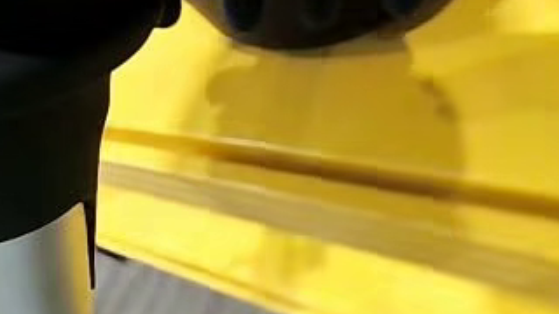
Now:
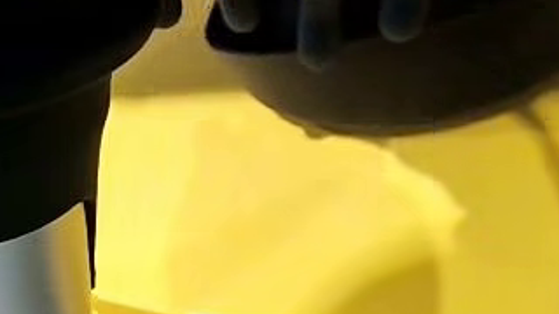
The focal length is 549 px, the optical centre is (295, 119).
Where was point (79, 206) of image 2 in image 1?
on the gripper
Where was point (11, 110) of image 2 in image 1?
on the gripper
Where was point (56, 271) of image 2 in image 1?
on the gripper
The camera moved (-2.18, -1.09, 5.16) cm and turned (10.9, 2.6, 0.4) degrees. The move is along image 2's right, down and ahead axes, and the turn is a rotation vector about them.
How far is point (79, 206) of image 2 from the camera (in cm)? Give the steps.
Same point in image 1: it moves with the camera, so can't triangulate
Estimated depth: about 7.4 cm
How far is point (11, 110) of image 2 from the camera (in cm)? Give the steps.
Same point in image 1: it moves with the camera, so can't triangulate
Estimated depth: about 5.8 cm
